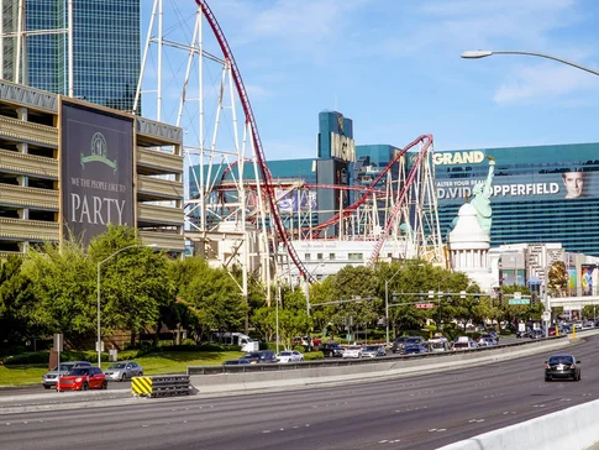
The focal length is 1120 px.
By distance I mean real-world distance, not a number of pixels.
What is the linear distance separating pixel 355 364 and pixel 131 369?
48.0 feet

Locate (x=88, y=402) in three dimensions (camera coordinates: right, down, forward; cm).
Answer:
(-909, 763, 4799)

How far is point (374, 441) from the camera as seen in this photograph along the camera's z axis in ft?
93.5

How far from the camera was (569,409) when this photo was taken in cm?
2408

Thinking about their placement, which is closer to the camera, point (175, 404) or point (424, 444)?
point (424, 444)

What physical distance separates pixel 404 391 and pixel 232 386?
902 cm

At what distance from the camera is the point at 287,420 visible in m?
36.3

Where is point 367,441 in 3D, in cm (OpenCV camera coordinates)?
(173, 553, 2854)

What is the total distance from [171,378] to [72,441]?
81.1 feet

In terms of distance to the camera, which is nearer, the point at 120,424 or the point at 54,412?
the point at 120,424

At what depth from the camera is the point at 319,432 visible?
104 ft

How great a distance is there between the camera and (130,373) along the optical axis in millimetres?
72627

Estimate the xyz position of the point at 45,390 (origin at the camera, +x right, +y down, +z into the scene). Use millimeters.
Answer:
(-14506, 9402, 63523)

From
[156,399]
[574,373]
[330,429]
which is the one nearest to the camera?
[330,429]

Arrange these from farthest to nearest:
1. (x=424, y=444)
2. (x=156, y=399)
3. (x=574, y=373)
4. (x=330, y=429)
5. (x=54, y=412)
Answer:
(x=574, y=373), (x=156, y=399), (x=54, y=412), (x=330, y=429), (x=424, y=444)

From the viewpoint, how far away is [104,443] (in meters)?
28.5

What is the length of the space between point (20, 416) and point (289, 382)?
2489 centimetres

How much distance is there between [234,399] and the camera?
51.8 meters

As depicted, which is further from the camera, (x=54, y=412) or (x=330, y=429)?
(x=54, y=412)

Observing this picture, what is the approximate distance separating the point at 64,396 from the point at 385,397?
49.6 feet

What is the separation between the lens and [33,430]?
32942mm

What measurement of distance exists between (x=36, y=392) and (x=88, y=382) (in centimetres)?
302

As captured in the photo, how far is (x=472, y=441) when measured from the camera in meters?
15.6
